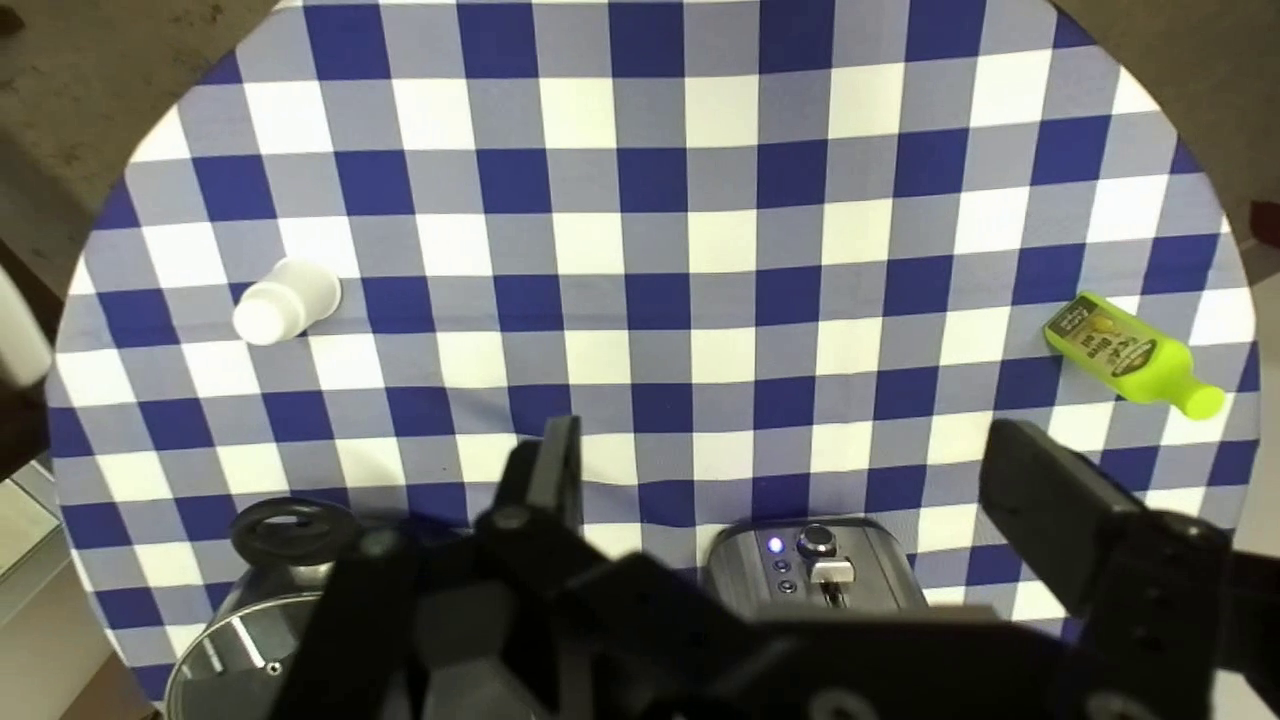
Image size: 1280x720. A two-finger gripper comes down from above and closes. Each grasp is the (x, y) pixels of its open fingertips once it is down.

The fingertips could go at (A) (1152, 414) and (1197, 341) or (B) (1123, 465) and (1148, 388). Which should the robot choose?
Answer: A

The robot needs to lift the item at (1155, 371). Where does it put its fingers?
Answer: [[1118, 418], [1214, 327]]

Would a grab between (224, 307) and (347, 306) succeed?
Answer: Yes

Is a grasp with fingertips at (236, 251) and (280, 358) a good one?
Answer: Yes

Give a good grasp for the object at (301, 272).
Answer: [[253, 265], [321, 336]]

